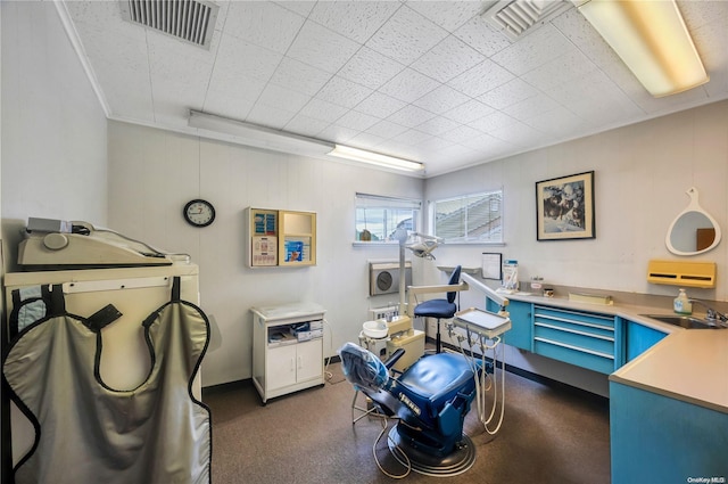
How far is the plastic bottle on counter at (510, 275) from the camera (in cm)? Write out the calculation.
Endpoints: (510, 259), (510, 291)
Real span ≈ 37.1 cm
Span in the image = 291 − 259 = 32 px
Focal length ≈ 290 px
Depth = focal length × real span / span in the image = 290 × 37.1 / 32 = 336.2 cm
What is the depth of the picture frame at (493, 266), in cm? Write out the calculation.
Endpoints: (492, 252), (492, 280)
Real span ≈ 36.0 cm
Span in the image = 280 − 252 = 28 px
Depth = focal length × real span / span in the image = 290 × 36.0 / 28 = 372.9 cm
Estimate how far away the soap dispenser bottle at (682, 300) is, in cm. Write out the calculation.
Endpoints: (682, 288), (682, 314)
Real span ≈ 20.5 cm
Span in the image = 314 − 288 = 26 px
Depth = focal length × real span / span in the image = 290 × 20.5 / 26 = 228.7 cm
